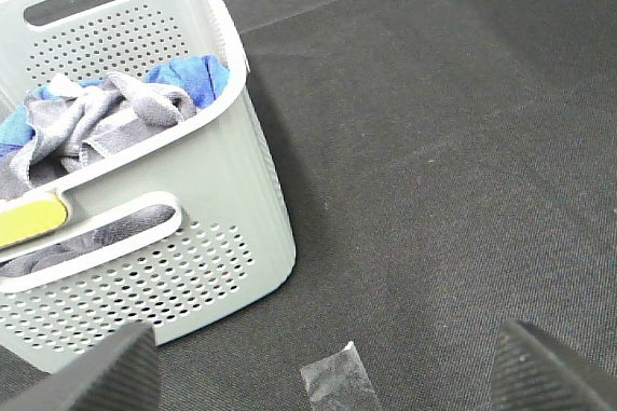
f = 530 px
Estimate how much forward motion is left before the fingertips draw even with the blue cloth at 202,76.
Roughly 43.2 cm.
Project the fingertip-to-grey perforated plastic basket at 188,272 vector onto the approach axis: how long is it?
It's 23.7 cm.
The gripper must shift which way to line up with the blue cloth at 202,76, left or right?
It's left for the blue cloth at 202,76.
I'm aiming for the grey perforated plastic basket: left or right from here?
From what I can see, left.
